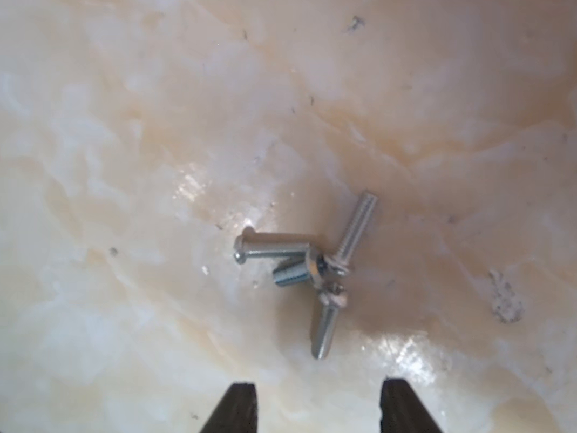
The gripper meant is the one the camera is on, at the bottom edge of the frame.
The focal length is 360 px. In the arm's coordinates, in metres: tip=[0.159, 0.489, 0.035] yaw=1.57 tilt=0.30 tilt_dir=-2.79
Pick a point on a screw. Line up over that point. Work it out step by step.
Screw: pixel (333, 293)
Going straight down, the gripper lands at: (321, 359)
Gap right in the picture ≈ 0.004 m
Gap up in the picture ≈ 0.022 m
Picture right, in the arm's axes = (cos(yaw), sin(yaw)) = (cos(1.57), sin(1.57)) = (0.001, 1.000)
Picture up, in the arm's axes = (-sin(yaw), cos(yaw)) = (-1.000, 0.001)
Move = gap right · picture right + gap up · picture up = 0.004 · (0.001, 1.000) + 0.022 · (-1.000, 0.001) = (-0.022, 0.004) m
Target = tip + move = (0.159, 0.489) + (-0.022, 0.004) = (0.137, 0.493) m
Distance to move = √((-0.022)² + 0.004²) = 0.022 m
Already lined up (within 0.02 m)? 0.022 ≥ 0.02, so no
